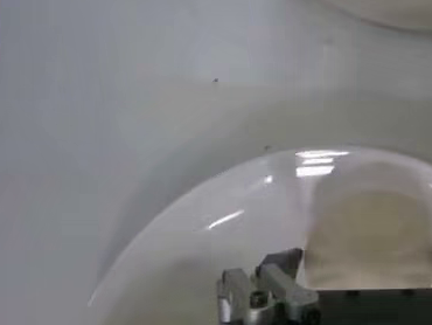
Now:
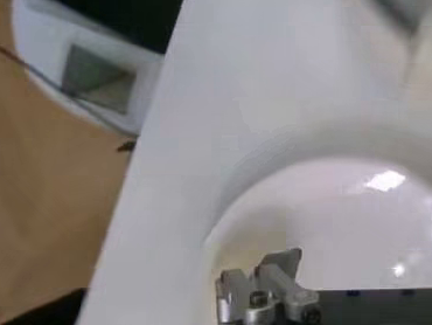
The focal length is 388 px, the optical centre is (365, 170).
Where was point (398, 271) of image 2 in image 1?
hidden
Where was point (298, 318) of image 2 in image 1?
on the gripper
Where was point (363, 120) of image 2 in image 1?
[315, 85]
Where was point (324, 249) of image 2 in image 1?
hidden
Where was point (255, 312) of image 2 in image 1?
on the gripper
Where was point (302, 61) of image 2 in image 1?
[205, 17]
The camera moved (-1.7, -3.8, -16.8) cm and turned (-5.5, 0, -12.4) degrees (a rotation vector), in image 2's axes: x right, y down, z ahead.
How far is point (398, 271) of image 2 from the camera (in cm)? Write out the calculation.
Same point in image 1: hidden, so can't triangulate
Estimated depth ≈ 42.8 cm
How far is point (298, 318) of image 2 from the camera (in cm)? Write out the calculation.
Same point in image 1: it moves with the camera, so can't triangulate
Estimated depth ≈ 14.4 cm
